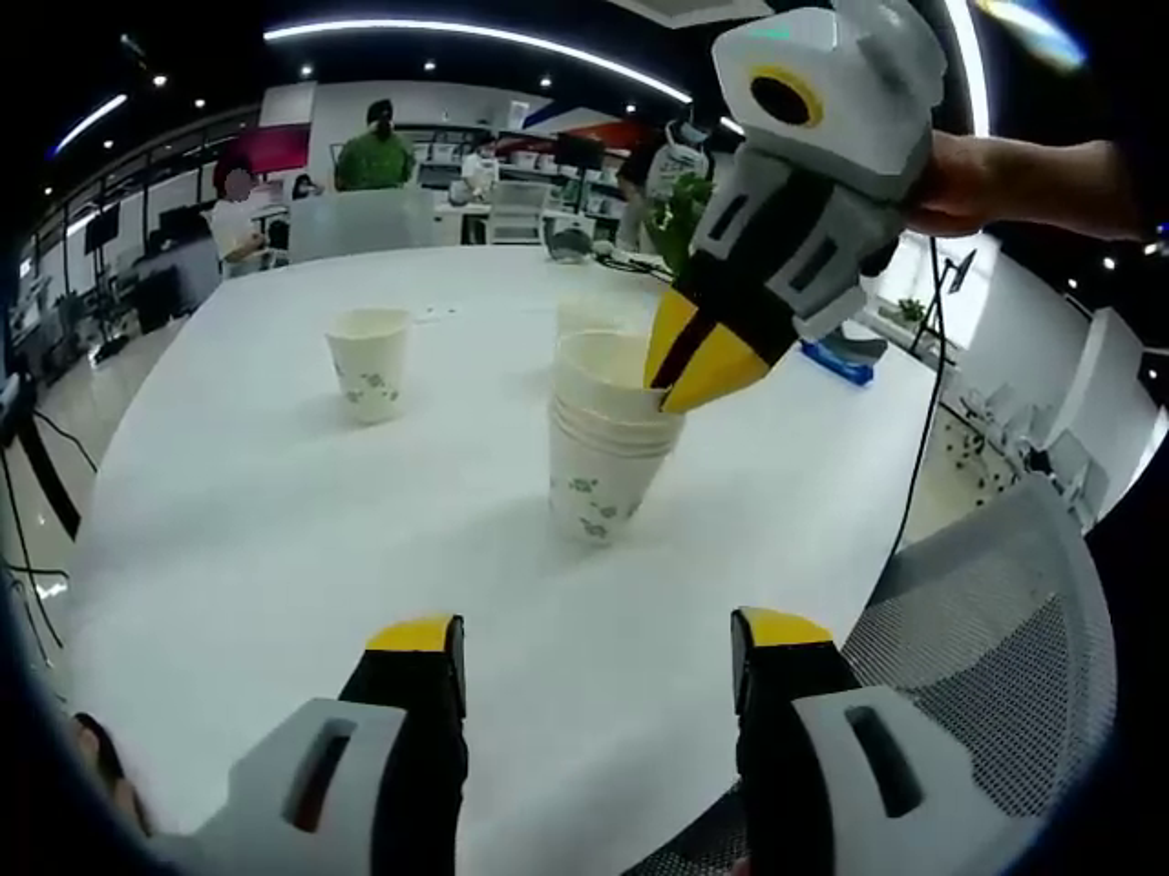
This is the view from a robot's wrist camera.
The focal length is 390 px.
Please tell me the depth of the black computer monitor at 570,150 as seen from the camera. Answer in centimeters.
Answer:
333.8 centimeters
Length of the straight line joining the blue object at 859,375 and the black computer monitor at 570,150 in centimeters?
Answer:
410.0 centimeters
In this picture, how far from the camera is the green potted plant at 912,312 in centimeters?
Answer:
287.4 centimeters
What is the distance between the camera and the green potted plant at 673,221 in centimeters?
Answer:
73.7 centimeters
